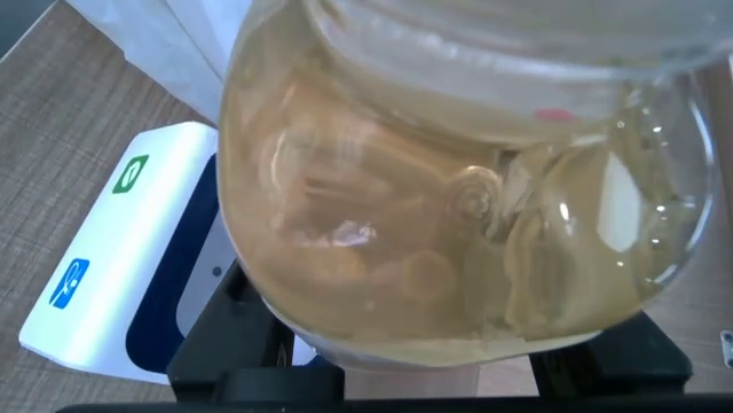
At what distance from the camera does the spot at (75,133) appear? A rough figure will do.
About 17 centimeters
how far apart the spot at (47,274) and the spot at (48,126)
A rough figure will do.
About 6 centimeters
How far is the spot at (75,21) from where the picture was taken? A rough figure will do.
About 17 centimeters
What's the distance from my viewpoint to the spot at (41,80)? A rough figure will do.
About 16 centimeters
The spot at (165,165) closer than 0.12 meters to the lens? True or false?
False
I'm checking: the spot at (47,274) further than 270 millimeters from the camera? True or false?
False
